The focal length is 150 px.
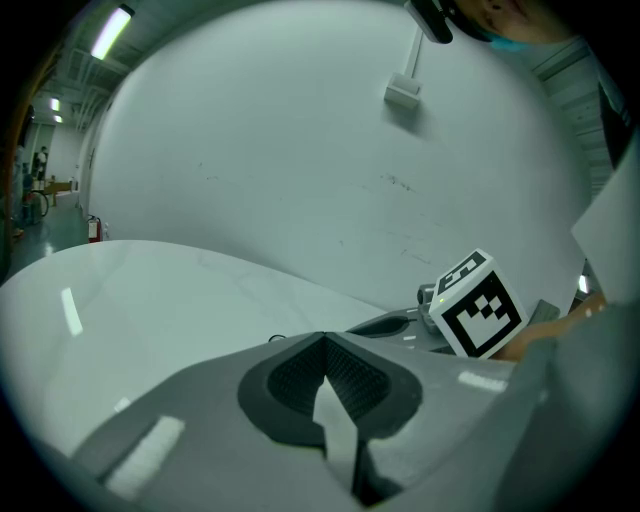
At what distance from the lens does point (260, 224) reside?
0.373 meters

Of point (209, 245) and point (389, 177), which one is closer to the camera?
point (389, 177)

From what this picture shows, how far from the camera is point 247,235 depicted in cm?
38.4

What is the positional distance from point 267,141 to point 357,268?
1.324ft

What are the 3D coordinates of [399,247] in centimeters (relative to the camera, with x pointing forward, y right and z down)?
(34.4, 19.0, -2.4)

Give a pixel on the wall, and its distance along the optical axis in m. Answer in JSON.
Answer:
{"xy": [300, 150], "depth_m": 0.322}

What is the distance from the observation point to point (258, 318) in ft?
0.678

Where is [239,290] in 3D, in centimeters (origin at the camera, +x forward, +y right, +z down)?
(25.0, -14.8, 6.0)

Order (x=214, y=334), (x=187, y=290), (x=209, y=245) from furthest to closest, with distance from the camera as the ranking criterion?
(x=209, y=245)
(x=187, y=290)
(x=214, y=334)

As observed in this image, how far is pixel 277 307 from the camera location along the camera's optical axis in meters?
0.250

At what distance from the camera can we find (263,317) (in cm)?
21.3

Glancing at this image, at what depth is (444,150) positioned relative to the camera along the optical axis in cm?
27.5

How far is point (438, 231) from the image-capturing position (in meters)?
0.323

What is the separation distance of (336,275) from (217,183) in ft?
1.404

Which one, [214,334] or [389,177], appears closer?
[214,334]

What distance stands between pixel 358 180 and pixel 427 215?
0.622ft

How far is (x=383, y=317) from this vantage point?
0.187 meters

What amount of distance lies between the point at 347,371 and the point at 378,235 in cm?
31.8
